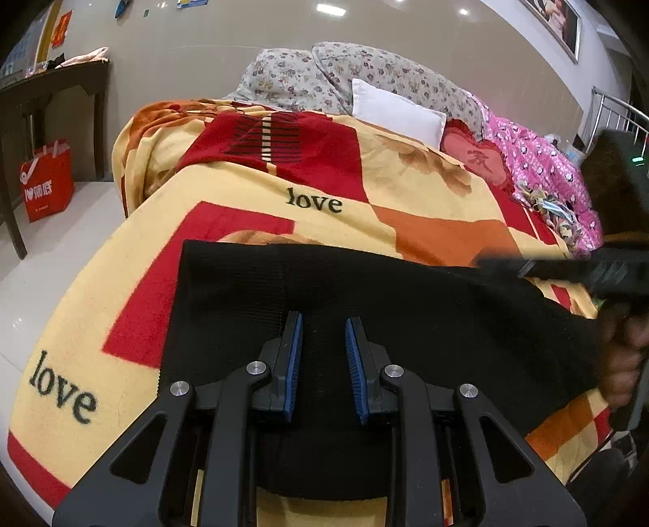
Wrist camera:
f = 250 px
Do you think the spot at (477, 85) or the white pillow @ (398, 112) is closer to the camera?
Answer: white pillow @ (398, 112)
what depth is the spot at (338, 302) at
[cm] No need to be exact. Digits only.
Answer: 13
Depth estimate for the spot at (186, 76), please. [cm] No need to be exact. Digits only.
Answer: 87
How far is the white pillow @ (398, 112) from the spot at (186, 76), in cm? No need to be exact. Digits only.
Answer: 107
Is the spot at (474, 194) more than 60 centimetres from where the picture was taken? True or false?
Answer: False.
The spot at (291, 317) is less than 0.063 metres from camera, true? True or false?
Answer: False.
